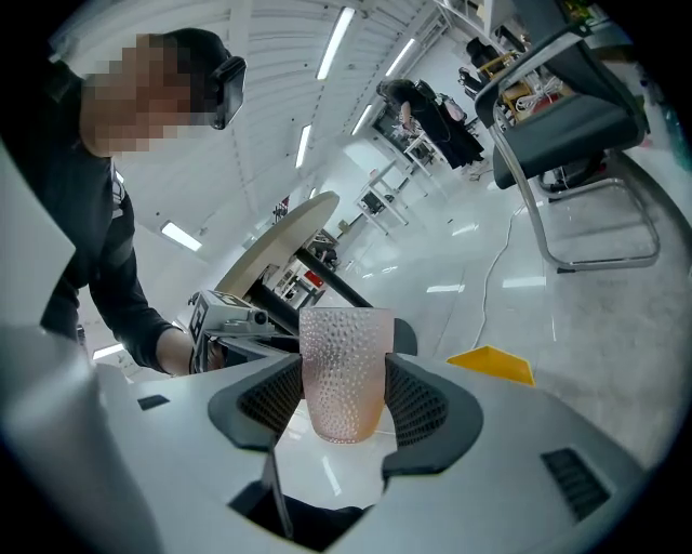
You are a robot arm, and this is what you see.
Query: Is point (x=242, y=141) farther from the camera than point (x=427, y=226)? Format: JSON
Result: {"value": true}
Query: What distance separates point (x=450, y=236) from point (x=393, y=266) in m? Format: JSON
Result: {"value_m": 0.71}
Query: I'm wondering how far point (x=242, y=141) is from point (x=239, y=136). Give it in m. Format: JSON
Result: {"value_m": 0.09}
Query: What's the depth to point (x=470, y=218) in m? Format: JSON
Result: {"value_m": 1.07}
